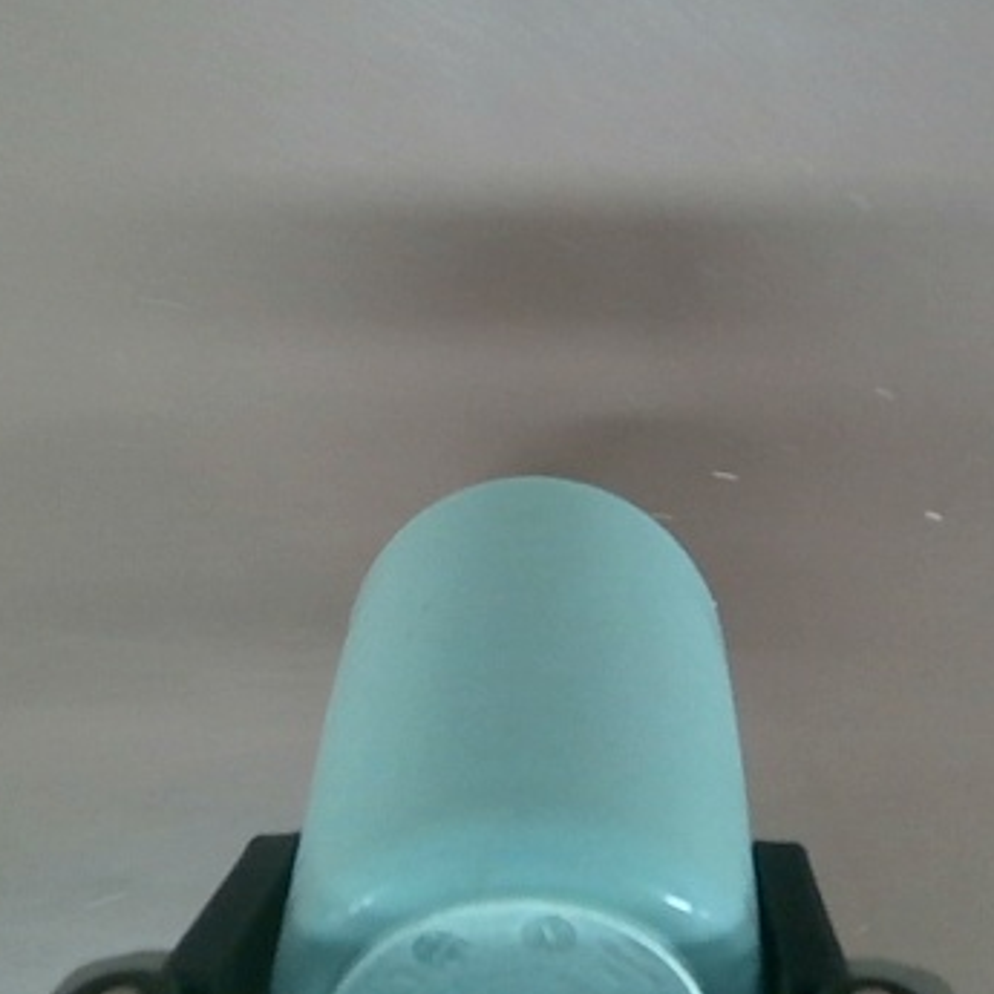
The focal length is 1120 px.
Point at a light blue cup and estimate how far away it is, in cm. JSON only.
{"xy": [522, 957], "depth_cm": 12.3}
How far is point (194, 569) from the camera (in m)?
0.297
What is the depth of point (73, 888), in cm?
32.9
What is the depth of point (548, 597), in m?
0.171
